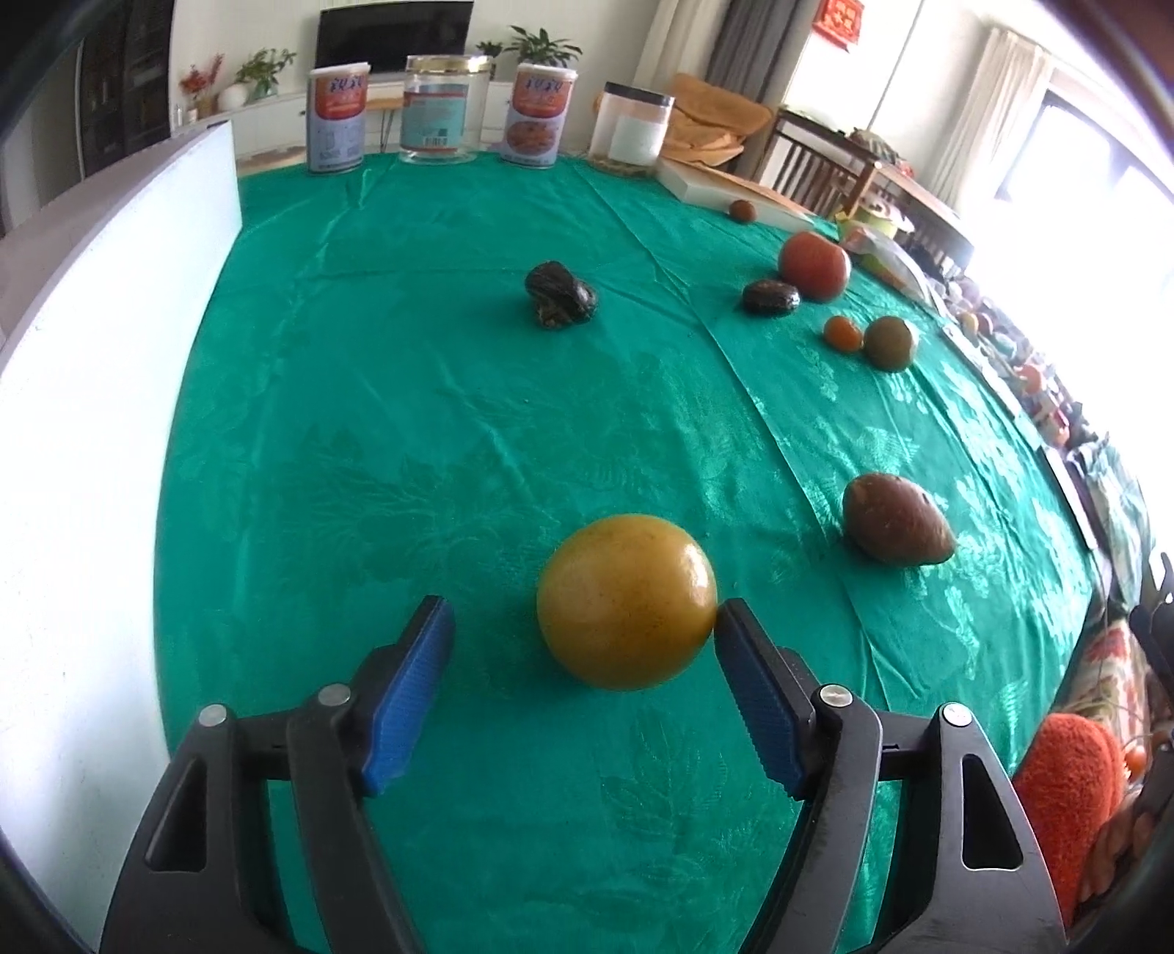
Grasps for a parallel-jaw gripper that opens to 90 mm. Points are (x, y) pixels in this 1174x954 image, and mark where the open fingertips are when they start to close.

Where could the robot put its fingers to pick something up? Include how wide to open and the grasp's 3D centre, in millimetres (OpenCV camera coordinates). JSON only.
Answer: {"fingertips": [[506, 296], [608, 323]], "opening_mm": 56, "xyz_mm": [-13, -92, 224]}

